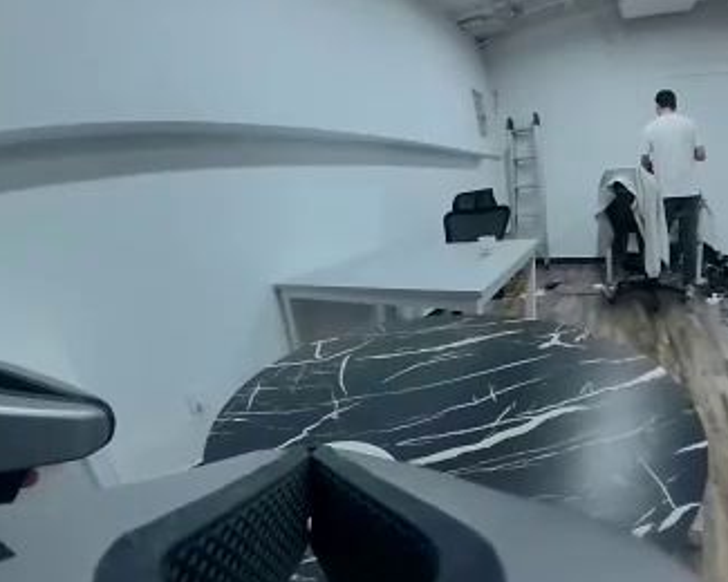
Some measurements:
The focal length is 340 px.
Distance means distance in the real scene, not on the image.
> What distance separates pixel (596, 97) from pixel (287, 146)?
3.95m
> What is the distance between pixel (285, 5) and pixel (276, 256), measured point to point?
1.39m
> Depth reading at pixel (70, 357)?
0.89m
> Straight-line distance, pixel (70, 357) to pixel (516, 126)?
4.98m
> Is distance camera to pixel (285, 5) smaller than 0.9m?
no
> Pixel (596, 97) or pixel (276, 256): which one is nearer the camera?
pixel (276, 256)
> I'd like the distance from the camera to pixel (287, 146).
1.63m
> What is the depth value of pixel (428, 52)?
2.73m
